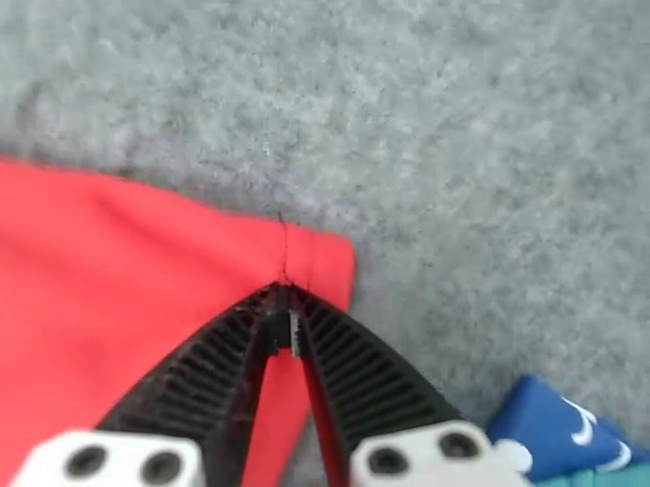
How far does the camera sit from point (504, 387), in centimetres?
about 15.1 centimetres
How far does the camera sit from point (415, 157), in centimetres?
about 12.4 centimetres
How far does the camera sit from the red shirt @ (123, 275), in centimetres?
about 11.5 centimetres
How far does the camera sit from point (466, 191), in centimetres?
about 12.9 centimetres
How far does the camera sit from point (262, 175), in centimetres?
about 12.1 centimetres
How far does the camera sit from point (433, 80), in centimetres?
about 11.8 centimetres
